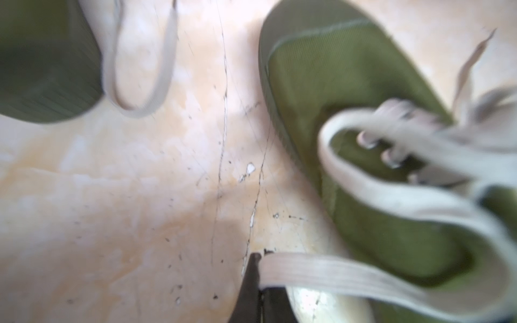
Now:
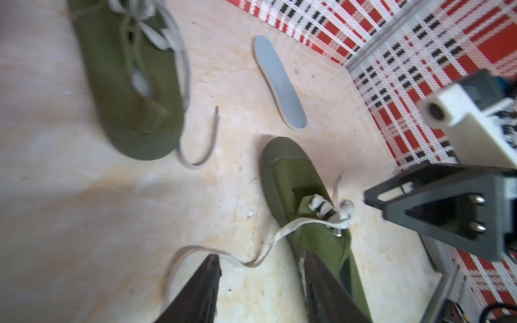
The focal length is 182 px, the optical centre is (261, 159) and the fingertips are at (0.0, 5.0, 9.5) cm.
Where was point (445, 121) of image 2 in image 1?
out of view
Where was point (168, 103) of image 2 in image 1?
out of view
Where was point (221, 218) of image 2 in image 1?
[195, 186]
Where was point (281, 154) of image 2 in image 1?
[287, 32]
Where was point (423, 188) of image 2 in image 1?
out of view
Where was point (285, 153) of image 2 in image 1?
[299, 25]
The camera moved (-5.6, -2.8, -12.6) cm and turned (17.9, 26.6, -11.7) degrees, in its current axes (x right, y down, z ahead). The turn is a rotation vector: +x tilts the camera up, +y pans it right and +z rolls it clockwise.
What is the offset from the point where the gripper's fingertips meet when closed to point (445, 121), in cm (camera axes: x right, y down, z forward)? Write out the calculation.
In image 1: out of view, so can't triangulate
Depth ≈ 17.7 cm
Right of the camera ≈ 18.0 cm
Down from the camera ≈ -3.5 cm
Offset = (right, down, depth) - fingertips = (18.0, -3.5, 17.7) - (0.0, 5.0, 9.5) = (18.0, -8.5, 8.2) cm
Between the fingers? no
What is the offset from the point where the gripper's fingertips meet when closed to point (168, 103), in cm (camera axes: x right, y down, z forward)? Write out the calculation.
In image 1: out of view, so can't triangulate
Depth ≈ 17.3 cm
Right of the camera ≈ -8.9 cm
Down from the camera ≈ -5.1 cm
Offset = (right, down, depth) - fingertips = (-8.9, -5.1, 17.3) - (0.0, 5.0, 9.5) = (-8.9, -10.1, 7.8) cm
Between the fingers? no
